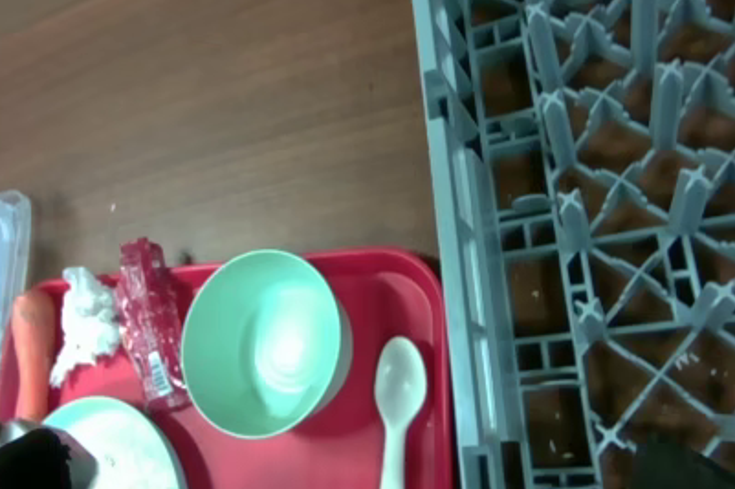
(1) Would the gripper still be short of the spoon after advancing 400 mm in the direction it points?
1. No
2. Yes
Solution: 1.
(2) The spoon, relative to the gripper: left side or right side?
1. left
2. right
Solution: 2.
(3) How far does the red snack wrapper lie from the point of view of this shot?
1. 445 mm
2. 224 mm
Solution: 1.
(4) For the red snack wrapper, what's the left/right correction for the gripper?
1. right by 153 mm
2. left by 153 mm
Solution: 2.
